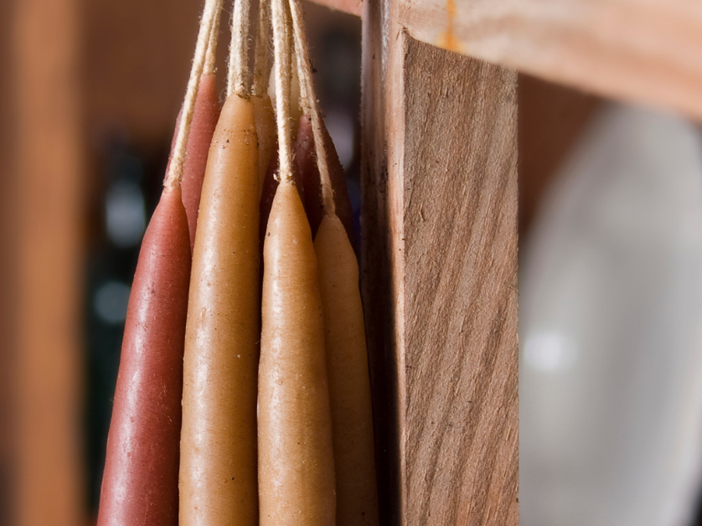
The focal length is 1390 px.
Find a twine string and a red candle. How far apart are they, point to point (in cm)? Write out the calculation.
Twine string: at (307, 75), depth ≈ 38.1 cm
Red candle: at (199, 148), depth ≈ 39.9 cm
Difference across the image ≈ 3.7 cm
Depth difference = 39.9 − 38.1 = 1.8 cm
Straight-line distance = √(difference across the image² + depth difference²) = √(3.7² + 1.8²) = 4.1 cm
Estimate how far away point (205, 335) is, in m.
0.366
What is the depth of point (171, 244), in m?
0.381
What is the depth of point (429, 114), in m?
0.363
